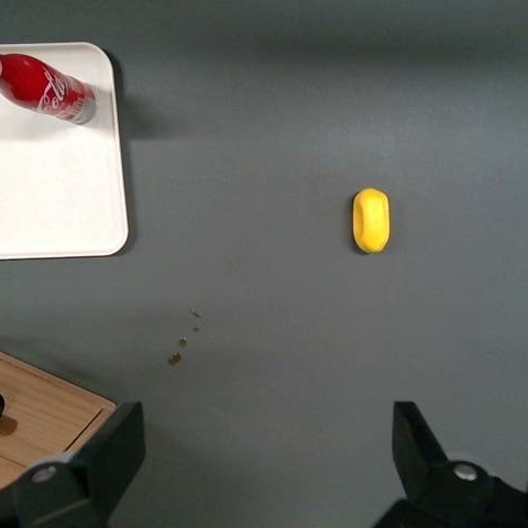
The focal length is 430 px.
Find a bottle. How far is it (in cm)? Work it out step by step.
Pixel: (29, 80)
Edge pixels: (14, 103), (36, 58)
Size in the image = sqrt((36 - 14)**2 + (103 - 58)**2) = 50 px
Real size ~ 4.9 cm
Depth = focal length * real size / size in the image = 430 * 4.9 / 50 = 42.1 cm
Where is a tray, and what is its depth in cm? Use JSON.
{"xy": [20, 199], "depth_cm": 55.4}
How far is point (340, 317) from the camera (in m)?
0.59
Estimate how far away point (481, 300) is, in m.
0.59
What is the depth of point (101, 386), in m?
0.60
